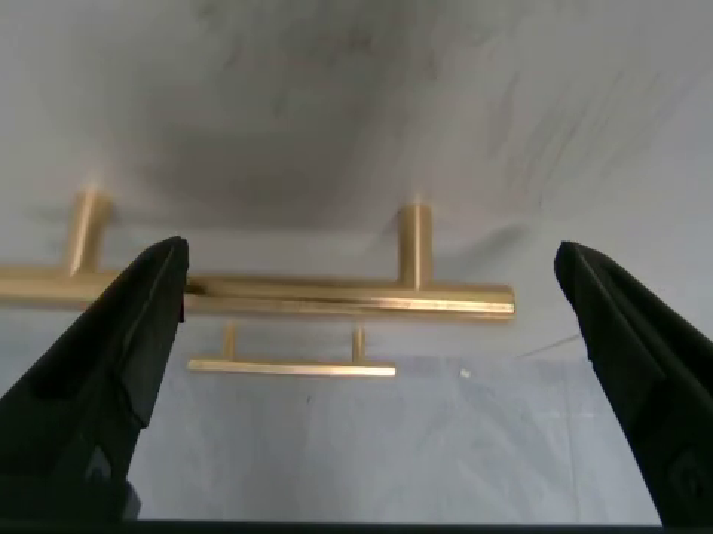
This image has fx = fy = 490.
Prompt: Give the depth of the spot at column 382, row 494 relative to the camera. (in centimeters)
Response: ~50.3 centimeters

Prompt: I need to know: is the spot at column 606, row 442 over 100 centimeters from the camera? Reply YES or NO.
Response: NO

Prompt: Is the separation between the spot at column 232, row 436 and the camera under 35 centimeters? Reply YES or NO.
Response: NO

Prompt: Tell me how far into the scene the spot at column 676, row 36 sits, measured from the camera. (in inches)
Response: ~3.7 inches

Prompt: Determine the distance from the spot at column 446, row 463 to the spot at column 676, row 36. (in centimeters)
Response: ~49.4 centimeters

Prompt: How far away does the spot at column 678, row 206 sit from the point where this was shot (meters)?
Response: ~0.164 meters

